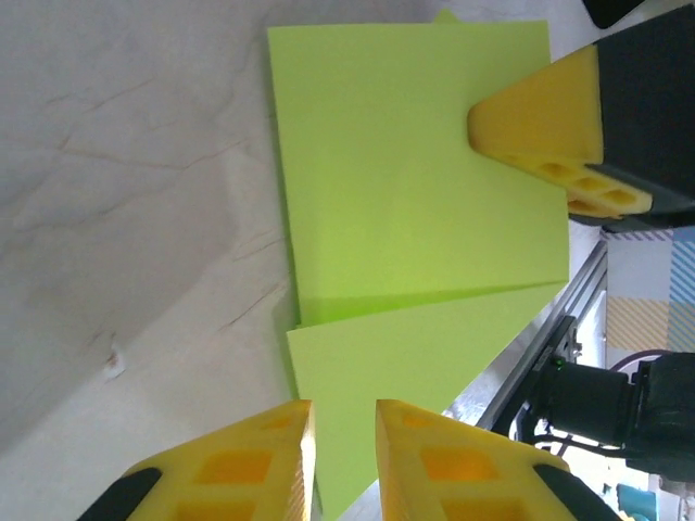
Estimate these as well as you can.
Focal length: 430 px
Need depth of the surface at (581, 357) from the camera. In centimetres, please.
52.2 centimetres.
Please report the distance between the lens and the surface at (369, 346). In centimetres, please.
15.1 centimetres.
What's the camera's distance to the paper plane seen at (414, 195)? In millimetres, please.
140 millimetres.
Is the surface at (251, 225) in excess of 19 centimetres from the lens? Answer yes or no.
No.
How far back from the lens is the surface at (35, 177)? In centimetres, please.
9.4 centimetres.
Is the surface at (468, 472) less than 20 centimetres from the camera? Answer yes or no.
Yes.
